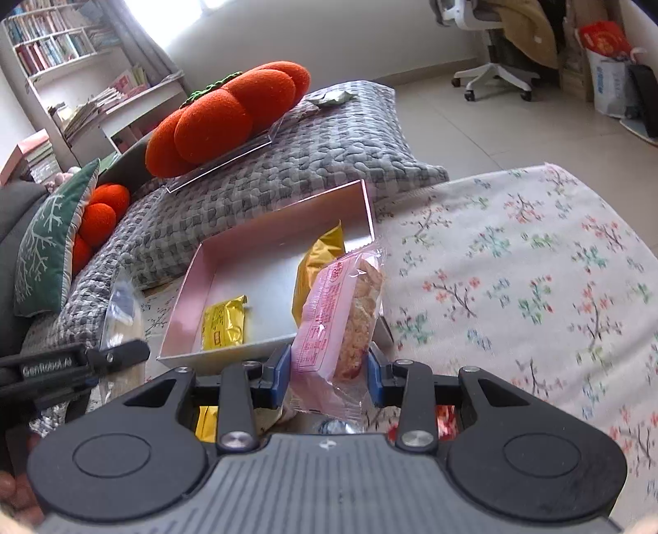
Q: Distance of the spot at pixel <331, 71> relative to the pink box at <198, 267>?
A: Roughly 199.1 cm.
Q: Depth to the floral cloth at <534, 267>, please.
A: Roughly 24.4 cm.
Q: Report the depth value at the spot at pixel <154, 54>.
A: Roughly 145.1 cm.
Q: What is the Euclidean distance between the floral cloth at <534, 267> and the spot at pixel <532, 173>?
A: Roughly 17.3 cm.
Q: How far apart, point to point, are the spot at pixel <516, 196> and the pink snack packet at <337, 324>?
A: Roughly 31.6 cm.
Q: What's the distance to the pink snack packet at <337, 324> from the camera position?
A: Roughly 12.6 cm.
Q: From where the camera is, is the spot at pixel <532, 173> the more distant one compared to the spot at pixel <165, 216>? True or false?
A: False.
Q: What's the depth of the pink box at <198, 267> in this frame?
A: Roughly 40.6 cm.
